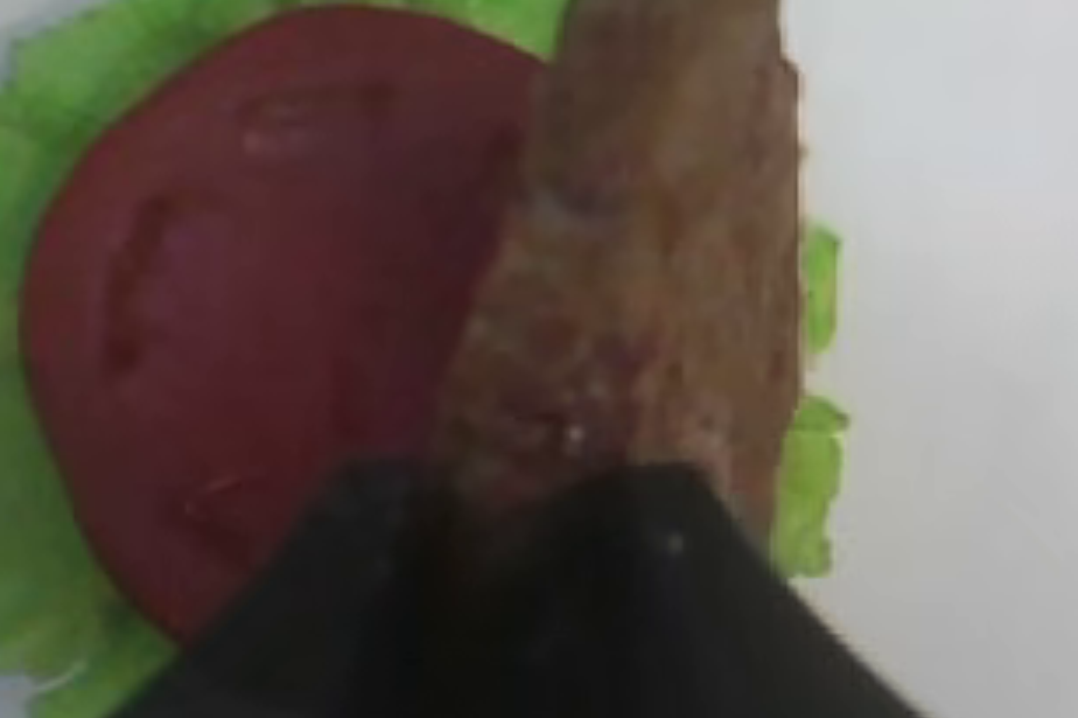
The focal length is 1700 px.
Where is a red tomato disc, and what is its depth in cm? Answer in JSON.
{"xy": [253, 271], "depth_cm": 20.3}
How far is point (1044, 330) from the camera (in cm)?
24.0
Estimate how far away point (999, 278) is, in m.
0.24
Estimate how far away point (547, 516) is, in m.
0.12
